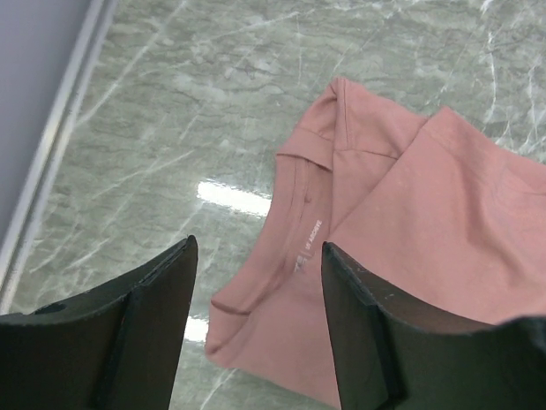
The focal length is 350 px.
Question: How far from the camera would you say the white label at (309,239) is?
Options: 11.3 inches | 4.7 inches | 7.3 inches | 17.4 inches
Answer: 11.3 inches

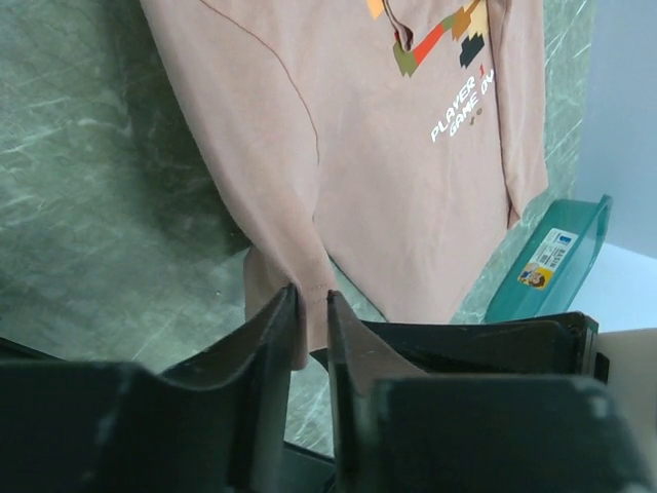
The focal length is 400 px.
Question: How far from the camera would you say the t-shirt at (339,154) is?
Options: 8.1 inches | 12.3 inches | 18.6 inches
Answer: 12.3 inches

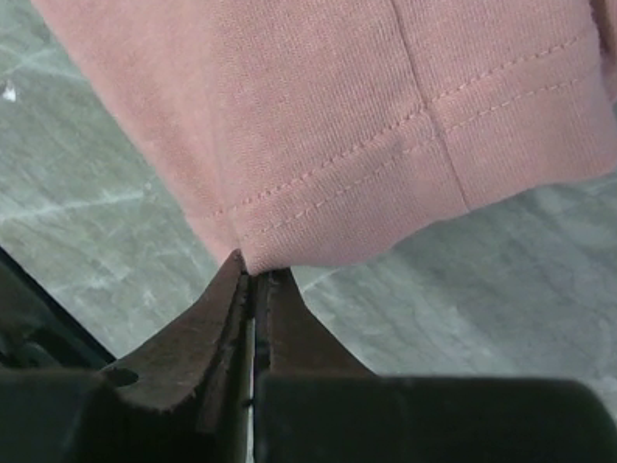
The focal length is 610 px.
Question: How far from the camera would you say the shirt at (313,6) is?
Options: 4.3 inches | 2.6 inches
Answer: 4.3 inches

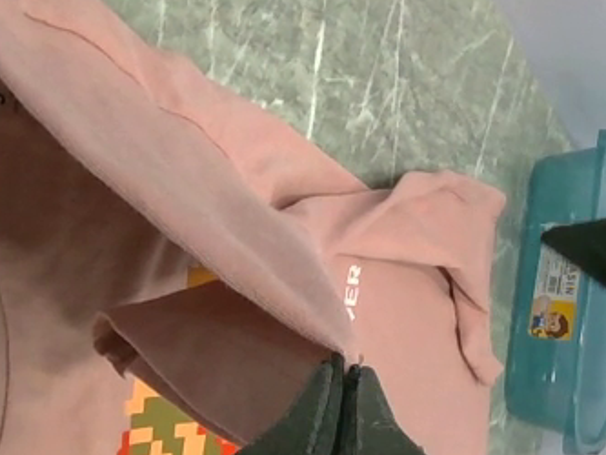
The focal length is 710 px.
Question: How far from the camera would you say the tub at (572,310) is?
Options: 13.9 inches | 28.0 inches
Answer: 28.0 inches

